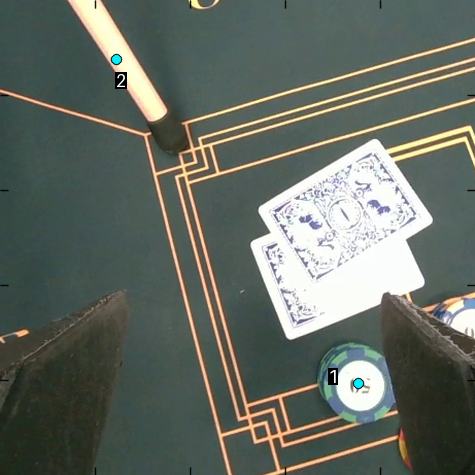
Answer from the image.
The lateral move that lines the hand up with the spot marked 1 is 2 inches to the right.
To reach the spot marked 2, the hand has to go left.
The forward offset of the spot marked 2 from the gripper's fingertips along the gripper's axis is 5 inches.
